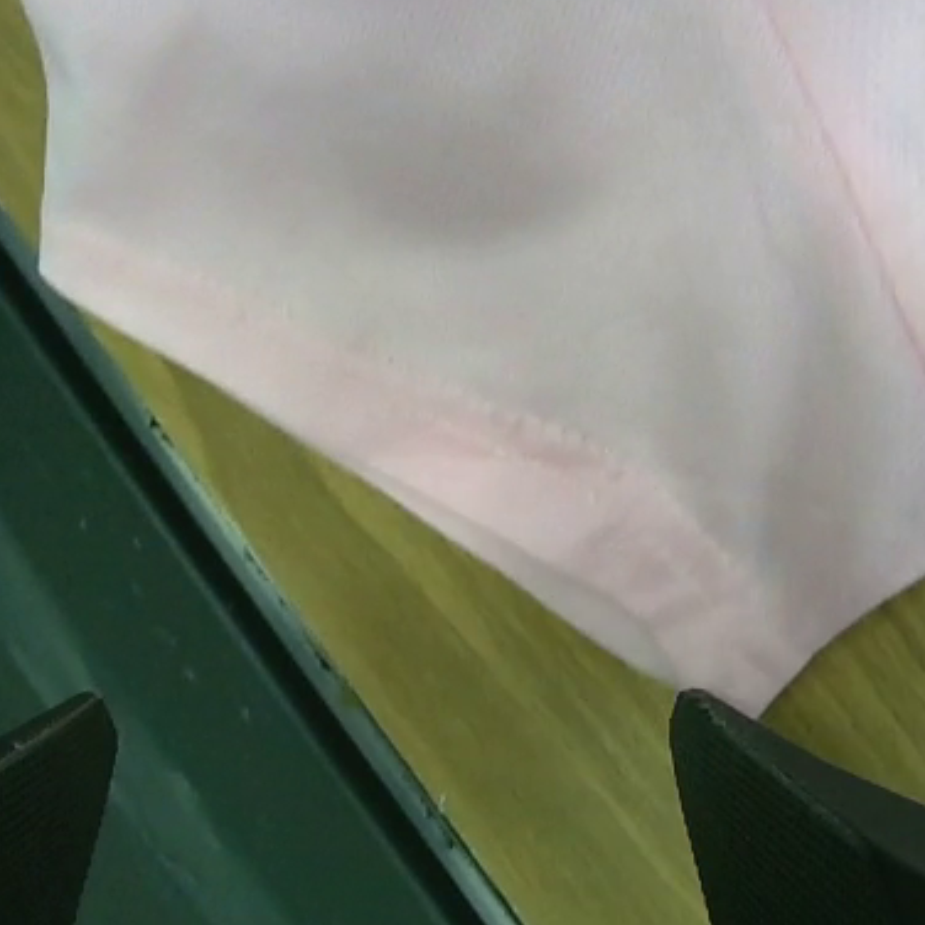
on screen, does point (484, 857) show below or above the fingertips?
Below
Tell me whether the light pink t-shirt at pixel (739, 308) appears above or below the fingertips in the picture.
Above
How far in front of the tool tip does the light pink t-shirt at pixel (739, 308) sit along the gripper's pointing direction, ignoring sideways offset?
3.5 centimetres
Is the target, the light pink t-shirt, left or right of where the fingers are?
Right
